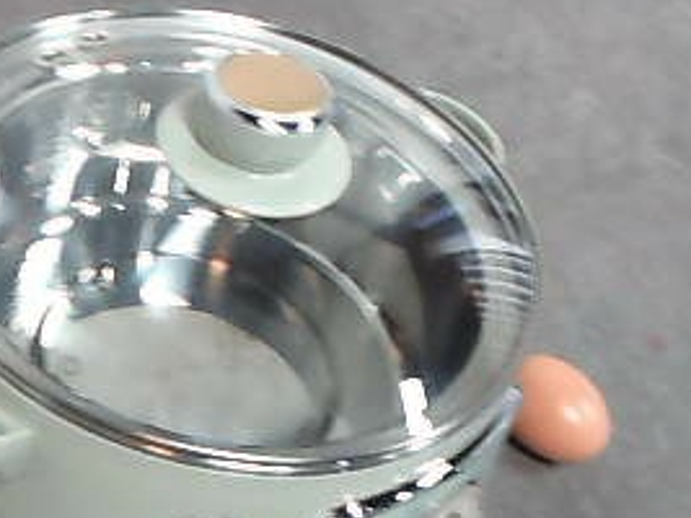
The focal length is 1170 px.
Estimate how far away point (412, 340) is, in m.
0.50
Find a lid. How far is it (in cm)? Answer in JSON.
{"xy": [148, 244], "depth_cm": 54.1}
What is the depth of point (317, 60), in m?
0.51
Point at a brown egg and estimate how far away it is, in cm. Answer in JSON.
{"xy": [562, 426], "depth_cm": 54.0}
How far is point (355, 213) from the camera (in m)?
0.52
